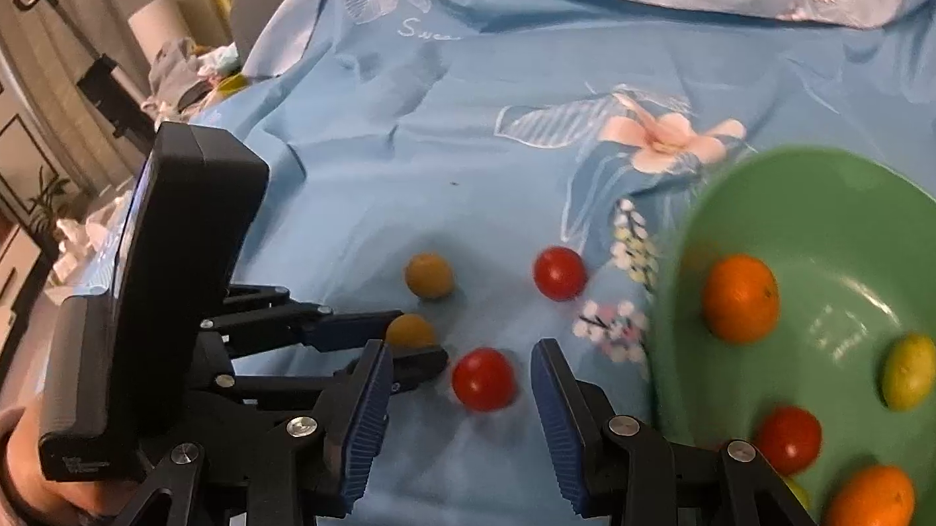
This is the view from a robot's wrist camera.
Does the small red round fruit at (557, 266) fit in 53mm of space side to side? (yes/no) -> yes
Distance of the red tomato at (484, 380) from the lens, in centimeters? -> Depth: 16.9cm.
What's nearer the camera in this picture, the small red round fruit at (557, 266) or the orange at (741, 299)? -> Going with the orange.
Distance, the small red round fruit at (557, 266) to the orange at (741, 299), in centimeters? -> Roughly 9.3cm.
